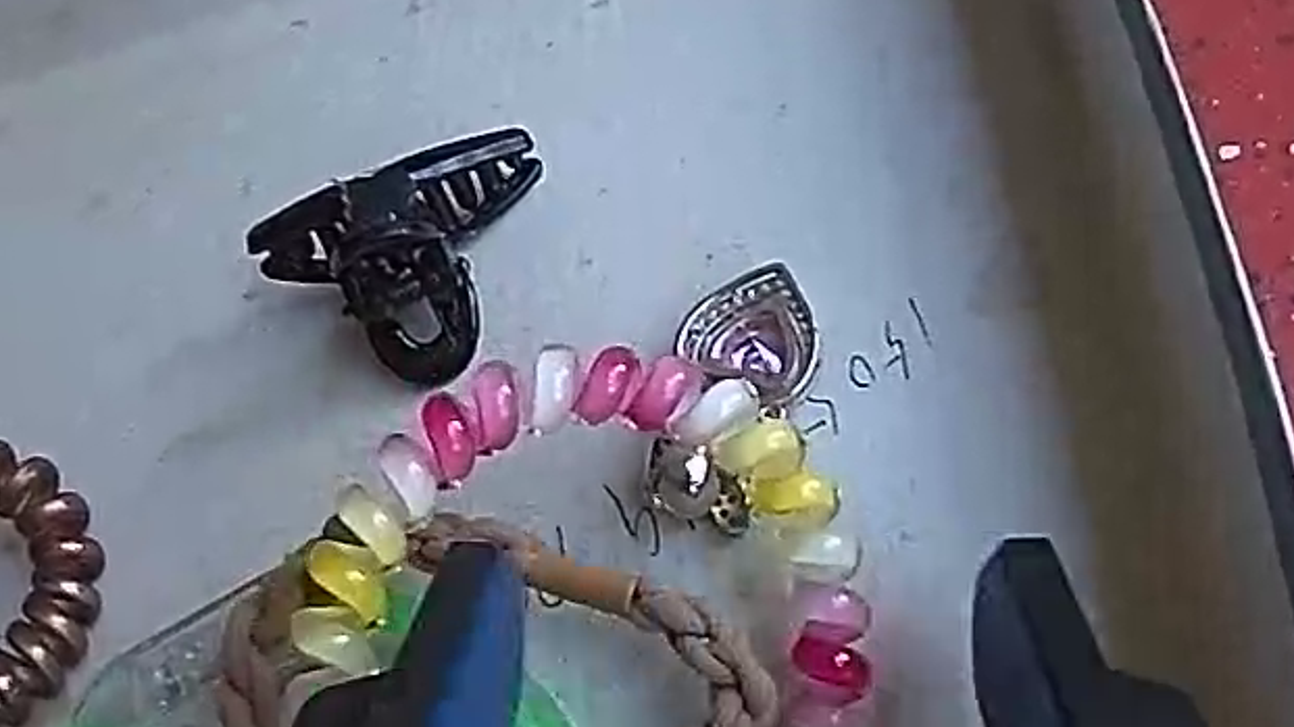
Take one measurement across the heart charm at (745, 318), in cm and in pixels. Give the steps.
Real size ≈ 1.7 cm
Edge pixels: (703, 297), (818, 355)
Size in the image = √((818 − 703)² + (355 − 297)²) = 129 px
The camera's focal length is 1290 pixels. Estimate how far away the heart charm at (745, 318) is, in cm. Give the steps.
Distance from the camera = focal length × real size ÷ size in the image = 1290 × 1.7 ÷ 129 = 17.0 cm
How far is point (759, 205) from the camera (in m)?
0.177
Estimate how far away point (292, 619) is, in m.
0.122
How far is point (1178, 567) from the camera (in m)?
0.134
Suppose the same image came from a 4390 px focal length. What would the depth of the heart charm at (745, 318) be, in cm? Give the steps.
Distance from the camera = focal length × real size ÷ size in the image = 4390 × 1.7 ÷ 129 = 57.9 cm
